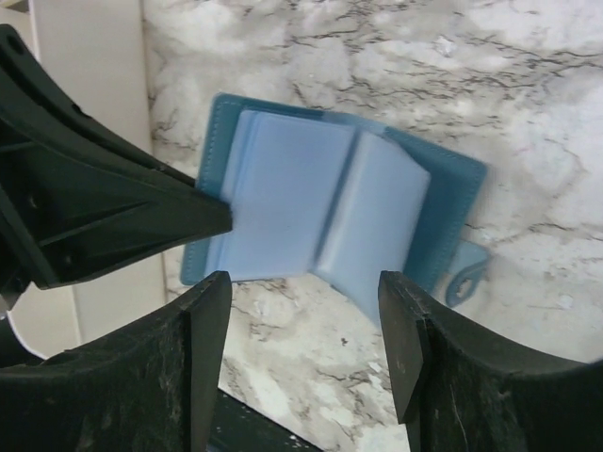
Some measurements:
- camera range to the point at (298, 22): 9.7 inches
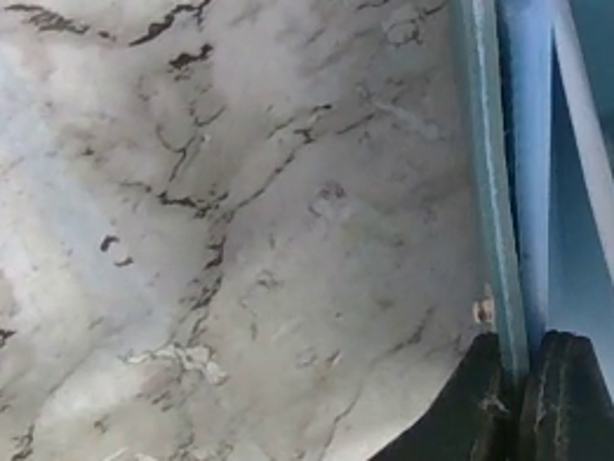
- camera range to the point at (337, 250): 7.5 inches
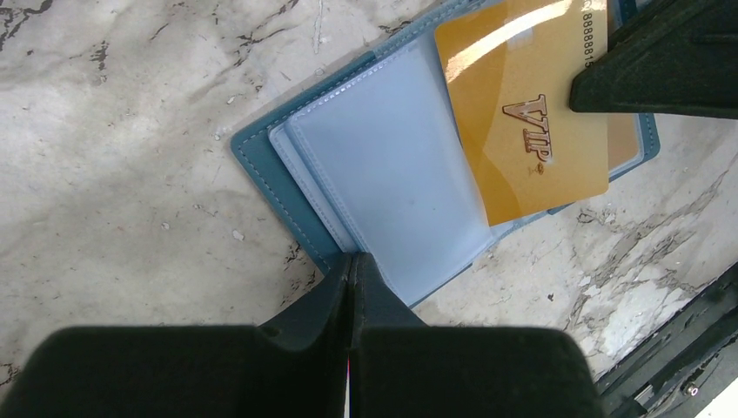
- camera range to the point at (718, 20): 4.3 inches
